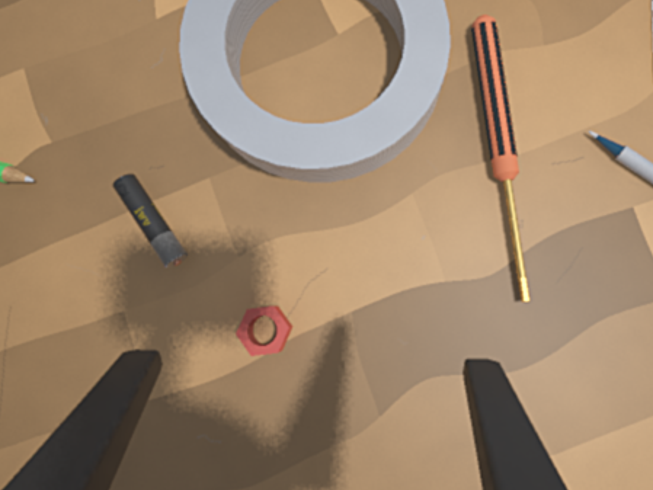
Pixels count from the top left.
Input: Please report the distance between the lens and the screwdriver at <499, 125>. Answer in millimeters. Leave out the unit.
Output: 216
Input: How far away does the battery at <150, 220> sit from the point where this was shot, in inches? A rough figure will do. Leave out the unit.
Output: 9
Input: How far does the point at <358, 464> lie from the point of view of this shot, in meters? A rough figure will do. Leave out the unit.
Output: 0.22
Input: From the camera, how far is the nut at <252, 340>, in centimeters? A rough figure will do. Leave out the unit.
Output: 22
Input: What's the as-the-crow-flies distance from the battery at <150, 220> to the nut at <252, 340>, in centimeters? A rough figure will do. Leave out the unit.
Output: 7
